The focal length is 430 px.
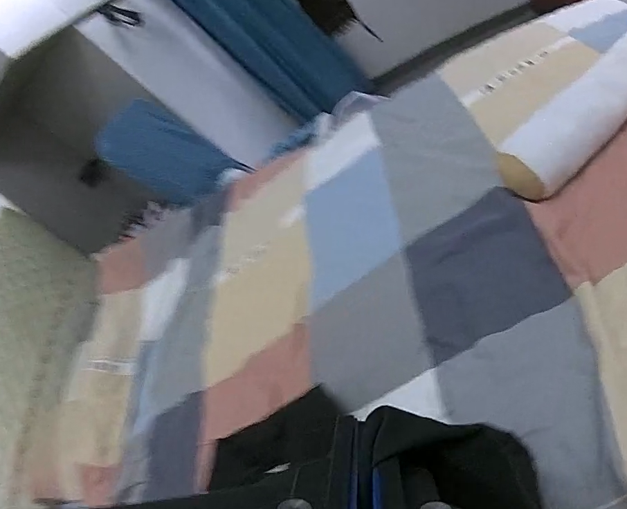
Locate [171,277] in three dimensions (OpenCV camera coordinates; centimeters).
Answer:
(-35.1, 4.9, 100.9)

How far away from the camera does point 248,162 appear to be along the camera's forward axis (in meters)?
1.686

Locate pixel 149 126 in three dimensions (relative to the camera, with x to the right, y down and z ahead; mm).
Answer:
(-517, -411, 1228)

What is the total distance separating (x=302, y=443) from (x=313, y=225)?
0.389m

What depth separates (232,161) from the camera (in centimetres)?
146.5

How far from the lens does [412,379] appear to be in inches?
16.26

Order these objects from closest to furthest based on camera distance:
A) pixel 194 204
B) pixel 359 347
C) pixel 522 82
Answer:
1. pixel 359 347
2. pixel 522 82
3. pixel 194 204

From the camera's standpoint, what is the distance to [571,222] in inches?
14.72

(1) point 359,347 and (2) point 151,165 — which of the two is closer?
(1) point 359,347

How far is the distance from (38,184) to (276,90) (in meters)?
1.264

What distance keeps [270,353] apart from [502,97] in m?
0.521

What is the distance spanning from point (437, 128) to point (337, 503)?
0.644 m

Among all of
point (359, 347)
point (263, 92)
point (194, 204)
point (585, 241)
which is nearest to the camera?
point (585, 241)

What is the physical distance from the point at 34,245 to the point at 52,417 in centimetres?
57.0

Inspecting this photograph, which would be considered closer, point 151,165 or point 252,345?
point 252,345

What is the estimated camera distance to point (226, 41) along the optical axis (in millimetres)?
1904

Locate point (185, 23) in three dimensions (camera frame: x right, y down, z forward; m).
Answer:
(-0.619, -1.097, 1.729)

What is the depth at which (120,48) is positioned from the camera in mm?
1291

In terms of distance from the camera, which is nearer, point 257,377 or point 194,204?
point 257,377

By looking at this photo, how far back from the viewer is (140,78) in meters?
1.327

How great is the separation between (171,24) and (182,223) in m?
1.130

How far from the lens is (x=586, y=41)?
526mm

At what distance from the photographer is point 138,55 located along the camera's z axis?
1.354 metres
